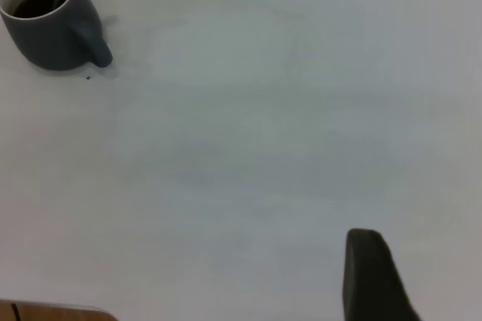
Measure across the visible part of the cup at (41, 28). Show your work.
Physical span ≈ 9.3 cm
Edges: (14, 42), (91, 3)
Apparent span = √((91 − 14)² + (42 − 3)²) = 86 px
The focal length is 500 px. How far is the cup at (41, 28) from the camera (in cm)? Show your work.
Depth = focal length × physical span / apparent span = 500 × 9.3 / 86 = 54.1 cm
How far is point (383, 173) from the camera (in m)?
0.516
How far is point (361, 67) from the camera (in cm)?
57.9
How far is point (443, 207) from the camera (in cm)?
49.7
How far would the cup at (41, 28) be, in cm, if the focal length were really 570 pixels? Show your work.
Depth = focal length × physical span / apparent span = 570 × 9.3 / 86 = 61.6 cm
